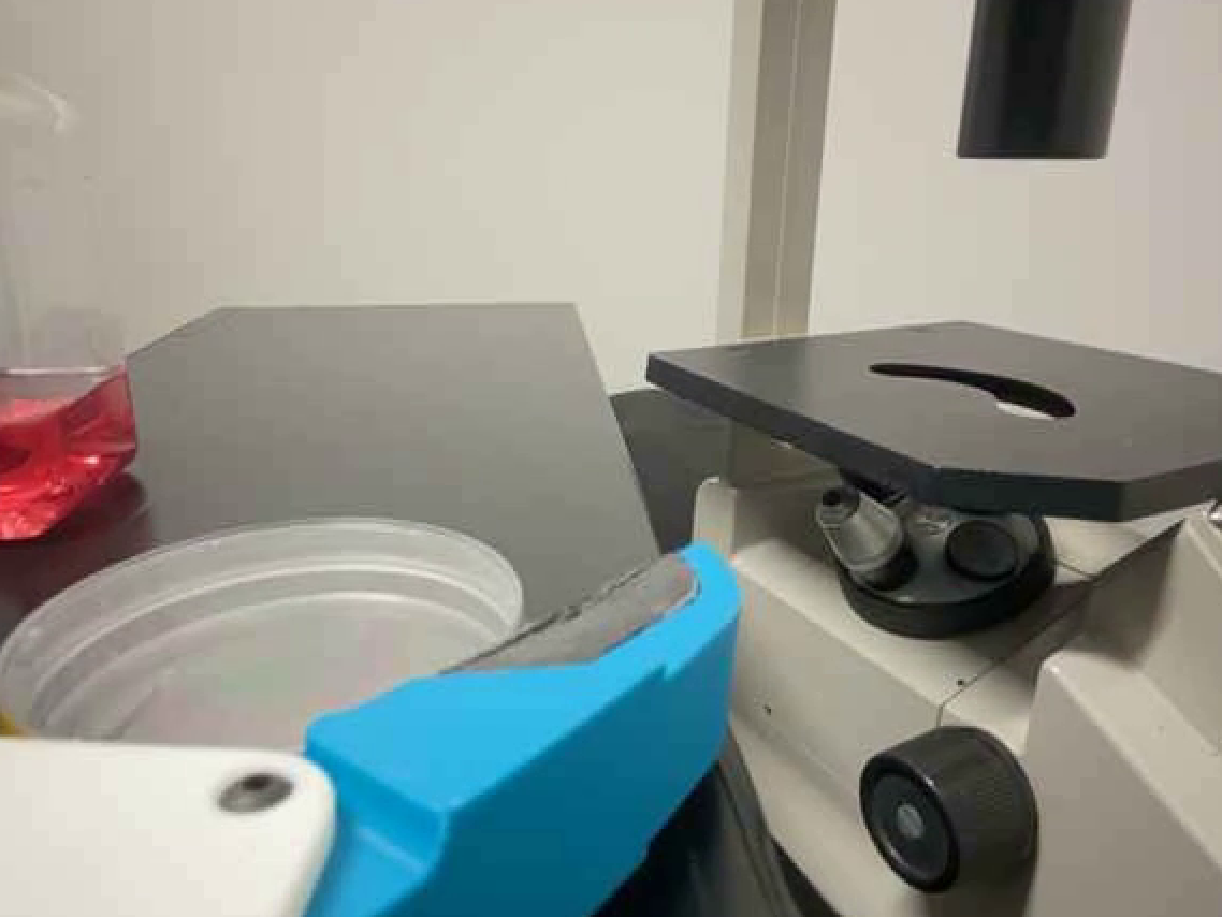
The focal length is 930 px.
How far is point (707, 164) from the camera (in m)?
0.983
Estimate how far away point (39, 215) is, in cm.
27.0
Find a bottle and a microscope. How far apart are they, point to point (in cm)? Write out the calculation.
Bottle: pixel (24, 428), depth ≈ 26.5 cm
Microscope: pixel (1012, 696), depth ≈ 30.2 cm
Difference in the image plane ≈ 30.5 cm
Depth difference = 30.2 - 26.5 = 3.7 cm
Distance = √(difference in the image plane² + depth difference²) = √(30.5² + 3.7²) = 30.7 cm
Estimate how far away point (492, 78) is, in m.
0.928
